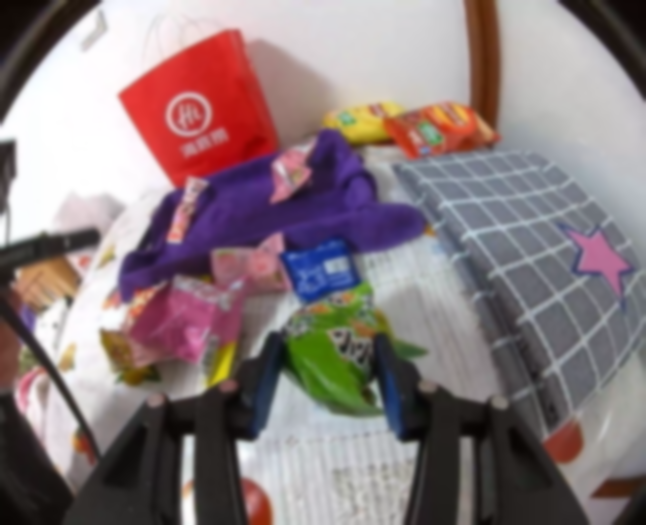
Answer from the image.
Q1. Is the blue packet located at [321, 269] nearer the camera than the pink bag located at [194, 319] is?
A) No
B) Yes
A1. A)

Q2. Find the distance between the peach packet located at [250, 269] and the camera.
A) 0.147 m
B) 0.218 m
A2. B)

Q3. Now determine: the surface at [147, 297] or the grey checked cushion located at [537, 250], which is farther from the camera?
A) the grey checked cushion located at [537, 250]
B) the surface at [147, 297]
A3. B)

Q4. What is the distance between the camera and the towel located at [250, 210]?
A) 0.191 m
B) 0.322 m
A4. B)

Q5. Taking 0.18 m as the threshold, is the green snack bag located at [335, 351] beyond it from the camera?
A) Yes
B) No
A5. B)

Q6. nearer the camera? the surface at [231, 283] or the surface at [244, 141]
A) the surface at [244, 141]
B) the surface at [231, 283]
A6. B)

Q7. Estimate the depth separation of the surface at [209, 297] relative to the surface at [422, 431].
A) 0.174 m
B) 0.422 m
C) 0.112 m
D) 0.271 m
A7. C)

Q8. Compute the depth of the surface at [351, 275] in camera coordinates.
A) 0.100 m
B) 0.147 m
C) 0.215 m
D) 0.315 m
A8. C)

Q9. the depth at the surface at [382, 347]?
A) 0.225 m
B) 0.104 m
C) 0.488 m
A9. B)

